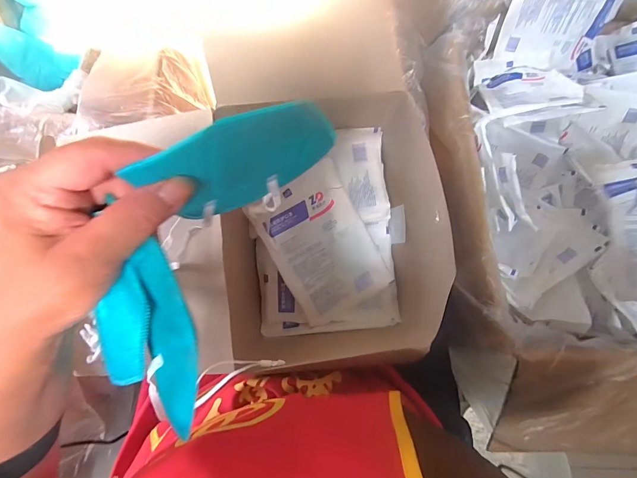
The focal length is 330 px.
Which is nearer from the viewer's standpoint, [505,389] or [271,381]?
[271,381]

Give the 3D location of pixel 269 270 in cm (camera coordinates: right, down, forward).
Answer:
(-7.0, 4.5, 46.9)

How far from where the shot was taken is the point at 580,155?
58.0 centimetres

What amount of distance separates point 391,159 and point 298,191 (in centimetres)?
13.4

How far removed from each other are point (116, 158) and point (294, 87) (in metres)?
0.202

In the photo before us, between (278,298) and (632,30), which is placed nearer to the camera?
(278,298)

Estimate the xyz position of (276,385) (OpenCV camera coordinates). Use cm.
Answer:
(-4.3, 14.8, 34.0)

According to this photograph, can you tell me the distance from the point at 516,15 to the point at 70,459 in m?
1.012

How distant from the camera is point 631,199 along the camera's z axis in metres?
0.439

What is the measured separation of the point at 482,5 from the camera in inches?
24.28

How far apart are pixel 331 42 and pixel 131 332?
0.915 ft

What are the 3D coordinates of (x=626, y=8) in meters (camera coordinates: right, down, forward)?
(0.590, -0.442, 0.642)

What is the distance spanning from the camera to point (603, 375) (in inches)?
17.51

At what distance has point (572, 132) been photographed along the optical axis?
0.593 metres

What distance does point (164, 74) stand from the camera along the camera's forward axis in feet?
1.910

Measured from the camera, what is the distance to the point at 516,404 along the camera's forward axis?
1.525ft

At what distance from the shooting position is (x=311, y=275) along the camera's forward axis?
0.445 meters

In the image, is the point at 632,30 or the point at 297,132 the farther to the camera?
the point at 632,30

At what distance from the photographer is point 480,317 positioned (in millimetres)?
448

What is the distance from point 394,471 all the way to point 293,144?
0.683 feet

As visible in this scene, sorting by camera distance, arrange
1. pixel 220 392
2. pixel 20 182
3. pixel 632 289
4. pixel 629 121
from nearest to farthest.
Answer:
1. pixel 20 182
2. pixel 220 392
3. pixel 632 289
4. pixel 629 121

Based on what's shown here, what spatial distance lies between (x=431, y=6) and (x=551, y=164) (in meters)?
0.406

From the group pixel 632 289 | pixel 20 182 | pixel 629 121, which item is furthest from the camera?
pixel 629 121
